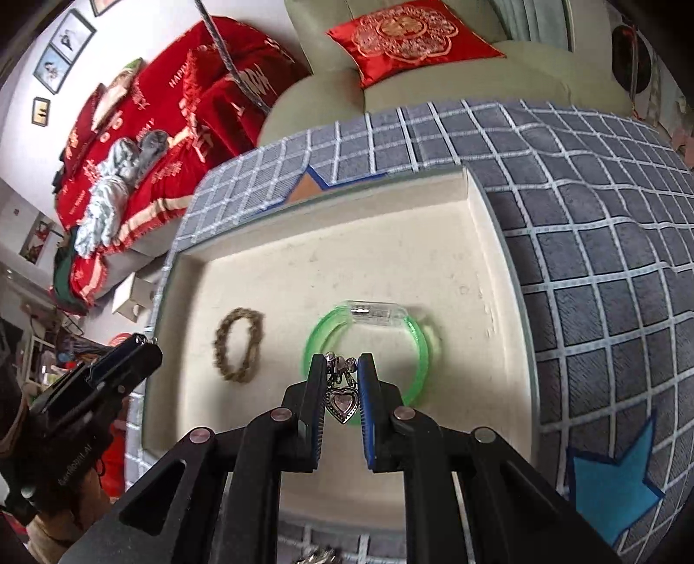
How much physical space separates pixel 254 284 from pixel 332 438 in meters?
0.14

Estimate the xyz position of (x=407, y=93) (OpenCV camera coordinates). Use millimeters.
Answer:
(146, -436, 438)

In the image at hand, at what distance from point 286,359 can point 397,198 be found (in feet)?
0.45

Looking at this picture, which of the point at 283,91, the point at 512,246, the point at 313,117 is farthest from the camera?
the point at 283,91

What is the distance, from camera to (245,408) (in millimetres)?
176

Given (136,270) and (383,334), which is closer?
(383,334)

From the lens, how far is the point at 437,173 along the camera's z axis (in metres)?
0.16

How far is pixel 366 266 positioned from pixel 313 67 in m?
1.01

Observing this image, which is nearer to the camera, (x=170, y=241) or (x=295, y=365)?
(x=295, y=365)

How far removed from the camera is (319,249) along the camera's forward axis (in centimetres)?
20.8

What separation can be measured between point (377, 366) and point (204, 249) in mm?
205

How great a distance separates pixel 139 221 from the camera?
89.7 centimetres

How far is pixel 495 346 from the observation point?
131mm

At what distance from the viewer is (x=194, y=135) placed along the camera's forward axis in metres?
0.60

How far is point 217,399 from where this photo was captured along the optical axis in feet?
0.62

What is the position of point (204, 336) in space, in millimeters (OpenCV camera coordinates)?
(-124, 37, 222)

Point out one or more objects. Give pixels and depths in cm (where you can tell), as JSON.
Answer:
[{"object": "braided bracelet", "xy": [240, 345]}, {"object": "cream tray", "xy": [475, 204], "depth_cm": 15.3}]

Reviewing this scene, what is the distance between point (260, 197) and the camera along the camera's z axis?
0.28 m
